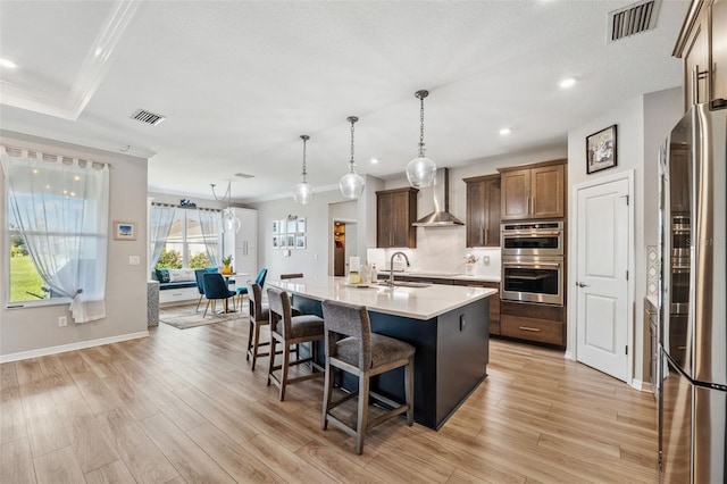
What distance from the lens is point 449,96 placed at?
117 inches

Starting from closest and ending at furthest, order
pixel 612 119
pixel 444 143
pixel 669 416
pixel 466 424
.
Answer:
1. pixel 669 416
2. pixel 466 424
3. pixel 612 119
4. pixel 444 143

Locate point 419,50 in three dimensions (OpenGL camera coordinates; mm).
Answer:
(410, 1396, -2273)

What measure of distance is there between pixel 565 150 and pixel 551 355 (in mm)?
2788

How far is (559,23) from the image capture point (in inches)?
78.9

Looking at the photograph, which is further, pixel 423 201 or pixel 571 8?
pixel 423 201

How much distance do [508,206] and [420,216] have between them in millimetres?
1717

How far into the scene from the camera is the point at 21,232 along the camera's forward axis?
3.63 metres

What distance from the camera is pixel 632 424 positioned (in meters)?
2.34

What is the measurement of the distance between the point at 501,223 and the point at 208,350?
4380 mm

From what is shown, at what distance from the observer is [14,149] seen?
3.63 metres

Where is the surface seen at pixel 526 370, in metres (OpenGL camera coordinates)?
(1.76, -1.40, -3.37)

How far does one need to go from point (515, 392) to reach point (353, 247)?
20.9ft

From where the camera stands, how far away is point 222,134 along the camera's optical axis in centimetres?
401

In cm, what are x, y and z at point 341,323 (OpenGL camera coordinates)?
(-15, -55, -212)

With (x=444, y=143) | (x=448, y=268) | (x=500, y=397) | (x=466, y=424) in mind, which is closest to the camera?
(x=466, y=424)

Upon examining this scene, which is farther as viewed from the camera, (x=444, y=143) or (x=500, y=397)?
(x=444, y=143)

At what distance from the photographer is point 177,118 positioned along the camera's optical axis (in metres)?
3.50

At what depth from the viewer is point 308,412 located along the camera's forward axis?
250cm

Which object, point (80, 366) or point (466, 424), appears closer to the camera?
point (466, 424)

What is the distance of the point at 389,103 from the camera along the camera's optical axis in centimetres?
313

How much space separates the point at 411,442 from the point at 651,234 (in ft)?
9.61

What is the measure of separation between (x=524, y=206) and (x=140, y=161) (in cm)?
561
